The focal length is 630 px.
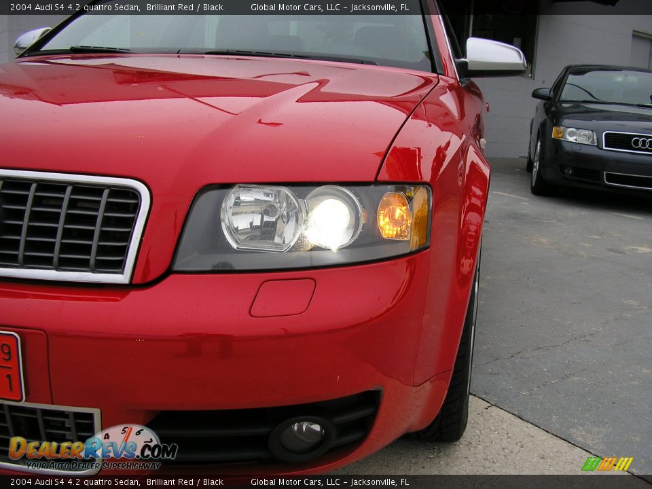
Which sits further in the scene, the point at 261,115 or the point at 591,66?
the point at 591,66

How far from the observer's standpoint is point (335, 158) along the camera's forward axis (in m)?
1.34

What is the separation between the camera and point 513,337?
2.81 metres

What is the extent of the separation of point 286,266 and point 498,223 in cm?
429

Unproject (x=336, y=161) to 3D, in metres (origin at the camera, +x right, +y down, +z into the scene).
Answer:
(0.02, -0.18, 1.33)

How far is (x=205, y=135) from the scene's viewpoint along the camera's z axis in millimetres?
1362

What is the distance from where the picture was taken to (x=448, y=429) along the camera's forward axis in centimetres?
185

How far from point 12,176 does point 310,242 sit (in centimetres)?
63

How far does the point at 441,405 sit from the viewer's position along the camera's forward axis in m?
1.61

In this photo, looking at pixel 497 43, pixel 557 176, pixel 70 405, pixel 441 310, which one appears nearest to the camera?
pixel 70 405

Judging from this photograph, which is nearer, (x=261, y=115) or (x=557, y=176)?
(x=261, y=115)

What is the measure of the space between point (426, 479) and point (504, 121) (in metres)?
10.3

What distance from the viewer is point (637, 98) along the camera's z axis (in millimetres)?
6684

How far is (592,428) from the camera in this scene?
2070 millimetres

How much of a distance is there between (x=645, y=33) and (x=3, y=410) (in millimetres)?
16121

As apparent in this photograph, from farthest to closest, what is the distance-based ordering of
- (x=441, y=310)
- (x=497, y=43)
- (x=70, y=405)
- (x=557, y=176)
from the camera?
(x=557, y=176), (x=497, y=43), (x=441, y=310), (x=70, y=405)

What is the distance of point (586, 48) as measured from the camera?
12516 millimetres

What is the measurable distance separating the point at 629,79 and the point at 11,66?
670 cm

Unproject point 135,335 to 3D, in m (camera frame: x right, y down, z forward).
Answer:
(-0.36, 0.17, 1.17)

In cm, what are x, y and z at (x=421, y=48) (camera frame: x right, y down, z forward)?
(36, -74, 236)

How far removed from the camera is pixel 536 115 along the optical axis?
7.60 m

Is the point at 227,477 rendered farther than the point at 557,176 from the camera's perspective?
No

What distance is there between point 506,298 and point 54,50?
2450 mm
